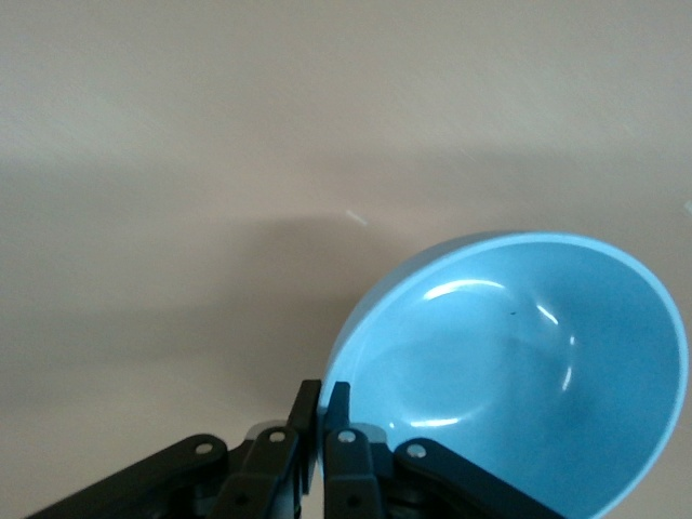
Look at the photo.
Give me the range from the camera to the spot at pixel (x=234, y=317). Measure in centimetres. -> Around 25.6 cm.
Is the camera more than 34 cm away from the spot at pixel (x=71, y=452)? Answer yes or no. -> No.
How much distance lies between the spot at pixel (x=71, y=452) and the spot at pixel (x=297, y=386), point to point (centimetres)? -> Around 14.8 cm.
